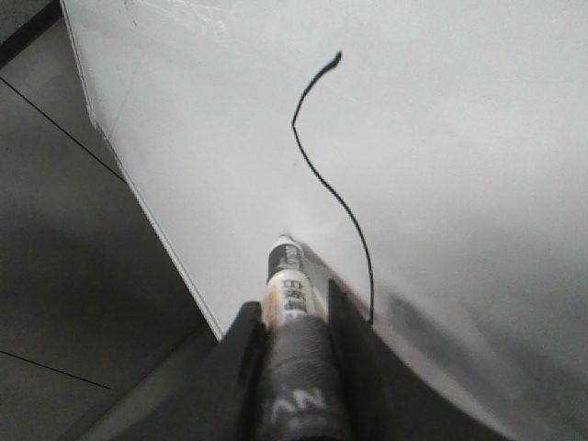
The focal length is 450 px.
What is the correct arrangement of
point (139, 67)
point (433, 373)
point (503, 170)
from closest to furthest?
point (503, 170) < point (433, 373) < point (139, 67)

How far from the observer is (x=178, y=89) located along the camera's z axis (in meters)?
0.288

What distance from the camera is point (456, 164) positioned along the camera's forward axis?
0.122 metres

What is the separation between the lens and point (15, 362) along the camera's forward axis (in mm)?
953

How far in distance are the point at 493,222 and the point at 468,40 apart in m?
0.046

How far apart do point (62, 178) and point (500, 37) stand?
0.841 meters

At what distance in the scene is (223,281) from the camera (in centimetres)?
33.1

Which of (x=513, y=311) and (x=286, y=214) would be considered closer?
(x=513, y=311)

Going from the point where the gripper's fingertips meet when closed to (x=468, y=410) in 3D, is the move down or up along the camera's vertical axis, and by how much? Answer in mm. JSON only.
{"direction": "down", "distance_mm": 31}

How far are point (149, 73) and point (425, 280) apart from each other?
0.273 m

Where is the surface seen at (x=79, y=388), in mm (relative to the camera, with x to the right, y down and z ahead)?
(-504, 425, 1089)

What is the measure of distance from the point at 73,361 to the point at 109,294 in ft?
0.625

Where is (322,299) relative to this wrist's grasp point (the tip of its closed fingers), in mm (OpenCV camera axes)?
(12, 10, 93)

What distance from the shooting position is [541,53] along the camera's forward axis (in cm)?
9.4

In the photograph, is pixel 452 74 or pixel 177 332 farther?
pixel 177 332

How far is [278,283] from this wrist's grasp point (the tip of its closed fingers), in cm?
1.5

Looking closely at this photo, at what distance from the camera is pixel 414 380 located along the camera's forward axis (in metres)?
0.075

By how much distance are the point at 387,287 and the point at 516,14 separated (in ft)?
0.322

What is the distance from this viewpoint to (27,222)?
32.11 inches

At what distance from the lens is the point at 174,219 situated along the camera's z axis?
410 mm

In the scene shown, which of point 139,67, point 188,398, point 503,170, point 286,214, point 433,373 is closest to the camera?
point 188,398

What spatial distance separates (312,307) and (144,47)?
0.285 meters

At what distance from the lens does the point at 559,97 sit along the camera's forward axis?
0.094 metres

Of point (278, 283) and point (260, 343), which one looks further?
point (278, 283)

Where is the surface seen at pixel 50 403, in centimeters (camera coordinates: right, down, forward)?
(-55.9, 45.1, 106.2)

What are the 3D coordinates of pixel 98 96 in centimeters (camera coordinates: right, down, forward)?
(-25.1, -14.7, 59.4)

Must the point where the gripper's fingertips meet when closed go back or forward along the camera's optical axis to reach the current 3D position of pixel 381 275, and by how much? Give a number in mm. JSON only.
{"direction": "forward", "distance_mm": 49}
